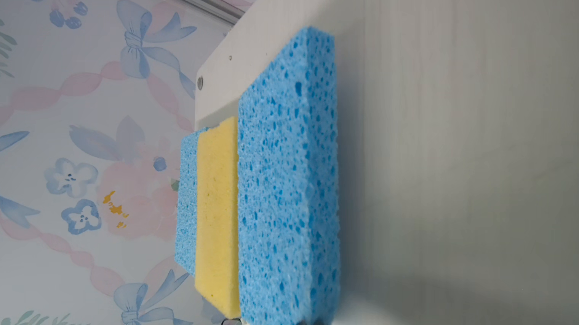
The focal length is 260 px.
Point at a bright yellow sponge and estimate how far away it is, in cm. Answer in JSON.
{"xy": [216, 252], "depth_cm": 17.5}
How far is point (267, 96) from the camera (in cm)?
11.2
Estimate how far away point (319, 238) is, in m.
0.091
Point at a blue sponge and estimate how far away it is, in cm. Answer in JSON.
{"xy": [185, 241], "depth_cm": 24.7}
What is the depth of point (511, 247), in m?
0.064
